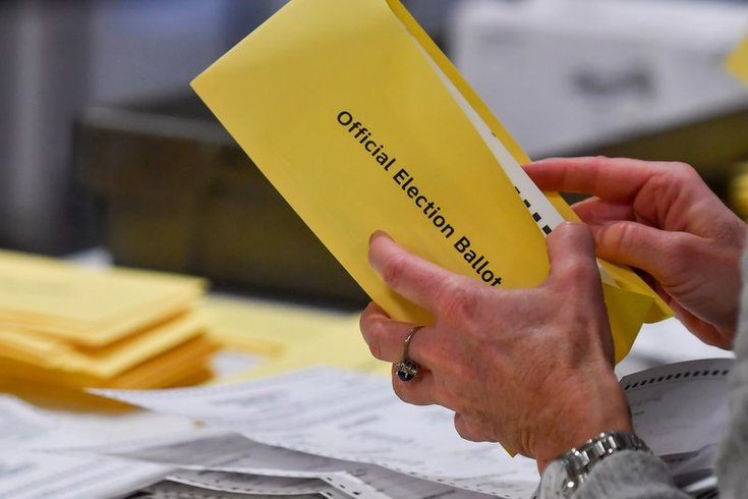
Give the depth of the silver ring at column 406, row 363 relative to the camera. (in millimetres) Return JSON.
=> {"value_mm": 950}
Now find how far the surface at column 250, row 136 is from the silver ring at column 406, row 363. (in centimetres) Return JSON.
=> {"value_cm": 15.2}
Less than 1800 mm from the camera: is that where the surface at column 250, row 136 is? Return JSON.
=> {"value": true}
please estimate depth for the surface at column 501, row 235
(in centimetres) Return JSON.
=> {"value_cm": 95.5}
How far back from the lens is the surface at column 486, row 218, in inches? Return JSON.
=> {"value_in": 37.6}
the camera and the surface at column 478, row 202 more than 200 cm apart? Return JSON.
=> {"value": false}
